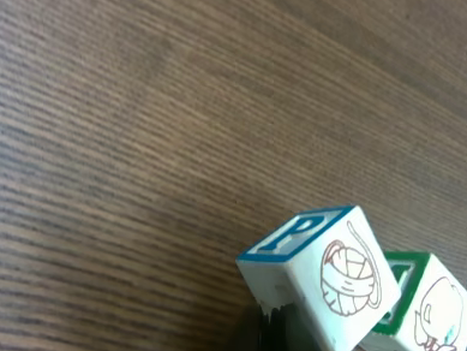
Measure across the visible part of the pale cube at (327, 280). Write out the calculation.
Real size ≈ 3.9 cm
Endpoints: (286, 222), (365, 334)
Size in the image = √((365 − 286)² + (334 − 222)²) = 137 px
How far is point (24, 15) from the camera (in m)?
0.097
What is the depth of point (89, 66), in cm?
10.4
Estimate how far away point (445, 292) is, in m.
0.121
